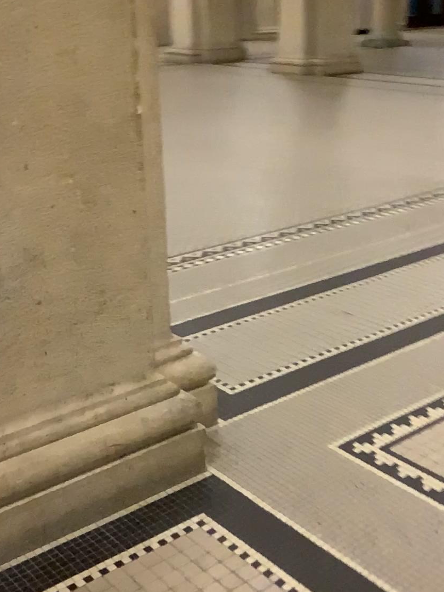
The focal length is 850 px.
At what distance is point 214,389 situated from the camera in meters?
2.63

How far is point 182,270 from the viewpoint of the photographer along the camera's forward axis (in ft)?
12.3

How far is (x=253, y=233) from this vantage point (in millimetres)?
4265

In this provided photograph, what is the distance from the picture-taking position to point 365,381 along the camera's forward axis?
2747 mm

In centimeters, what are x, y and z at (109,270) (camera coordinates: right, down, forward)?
(-26, -6, 199)

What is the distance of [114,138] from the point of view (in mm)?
1898

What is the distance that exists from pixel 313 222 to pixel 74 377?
266cm

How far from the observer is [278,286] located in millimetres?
3575

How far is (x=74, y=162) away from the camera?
6.09 feet

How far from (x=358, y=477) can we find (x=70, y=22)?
131 centimetres

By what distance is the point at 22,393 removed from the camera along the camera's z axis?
192 centimetres

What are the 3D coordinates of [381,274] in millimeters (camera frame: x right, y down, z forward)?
(705, -97, 3726)

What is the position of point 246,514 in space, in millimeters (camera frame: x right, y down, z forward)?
(59, 528, 2065)

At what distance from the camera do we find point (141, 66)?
6.32 feet
